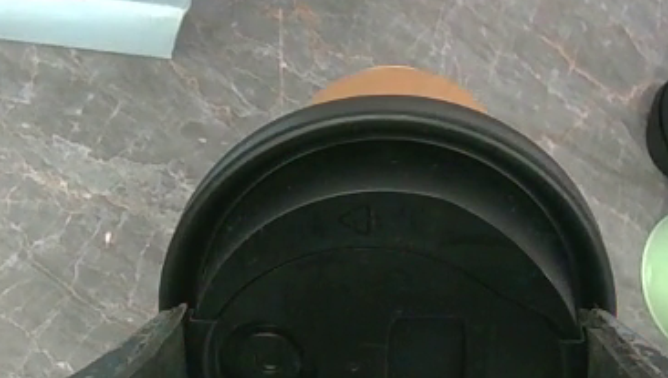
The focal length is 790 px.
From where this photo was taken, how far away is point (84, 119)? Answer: Approximately 17.2 inches.
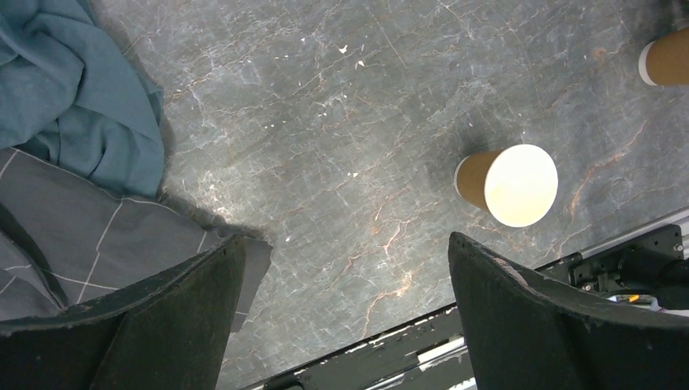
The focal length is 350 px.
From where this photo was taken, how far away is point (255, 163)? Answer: Approximately 15.6 inches.
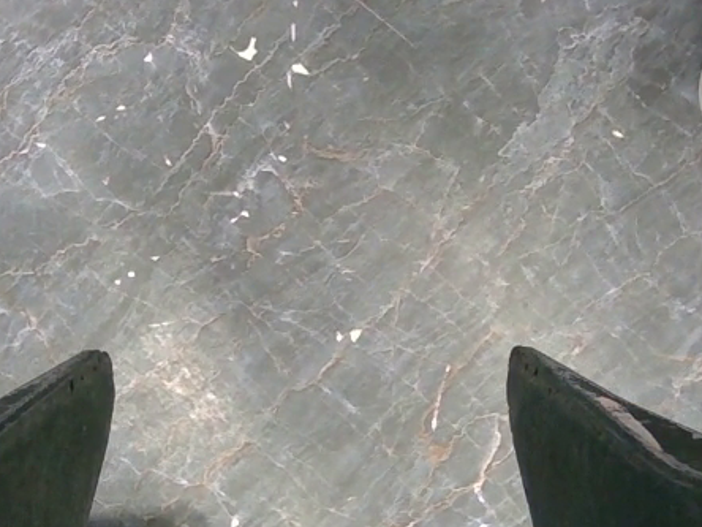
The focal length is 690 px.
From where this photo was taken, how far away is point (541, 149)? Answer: Approximately 13.4 inches.
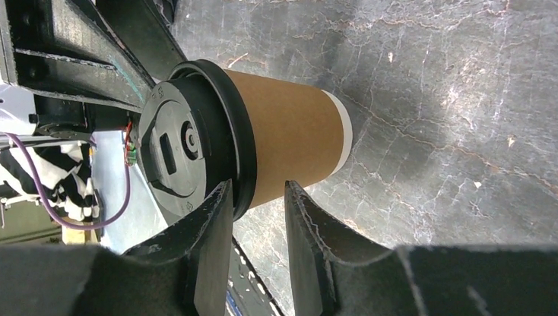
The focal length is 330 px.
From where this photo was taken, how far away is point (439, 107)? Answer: Approximately 6.6 inches.
